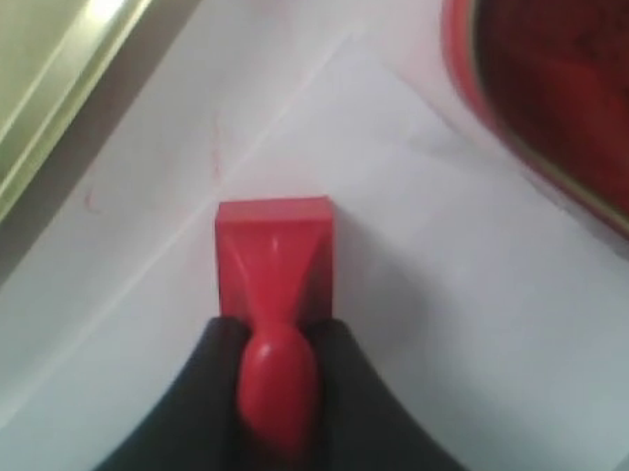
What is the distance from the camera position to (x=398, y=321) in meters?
0.136

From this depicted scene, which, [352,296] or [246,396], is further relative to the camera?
[352,296]

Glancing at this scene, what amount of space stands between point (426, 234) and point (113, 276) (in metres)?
0.059

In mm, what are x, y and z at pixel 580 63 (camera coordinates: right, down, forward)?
(45, -29, 119)

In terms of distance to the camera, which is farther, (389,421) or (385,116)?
(385,116)

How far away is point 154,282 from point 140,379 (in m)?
0.021

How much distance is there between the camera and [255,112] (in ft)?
0.398

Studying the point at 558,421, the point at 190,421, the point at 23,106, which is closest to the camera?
the point at 190,421

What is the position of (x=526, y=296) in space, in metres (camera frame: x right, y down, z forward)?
(0.041, 0.012, 0.136)

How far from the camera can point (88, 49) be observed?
0.114 m

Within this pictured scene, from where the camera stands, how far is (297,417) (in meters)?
0.101

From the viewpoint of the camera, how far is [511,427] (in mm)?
144

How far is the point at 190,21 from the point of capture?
0.115 metres

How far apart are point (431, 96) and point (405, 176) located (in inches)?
0.59

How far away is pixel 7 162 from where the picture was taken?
119mm

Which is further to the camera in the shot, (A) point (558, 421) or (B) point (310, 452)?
(A) point (558, 421)

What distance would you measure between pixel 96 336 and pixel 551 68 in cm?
9.5

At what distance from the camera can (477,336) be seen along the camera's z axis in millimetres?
138

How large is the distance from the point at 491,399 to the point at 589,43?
70 mm

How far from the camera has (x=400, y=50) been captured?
0.393ft

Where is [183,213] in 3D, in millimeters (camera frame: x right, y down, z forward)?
(-24, -4, 125)

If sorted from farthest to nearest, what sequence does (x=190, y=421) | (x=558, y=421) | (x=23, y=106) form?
1. (x=558, y=421)
2. (x=23, y=106)
3. (x=190, y=421)

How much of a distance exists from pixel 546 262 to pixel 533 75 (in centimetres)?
3.6
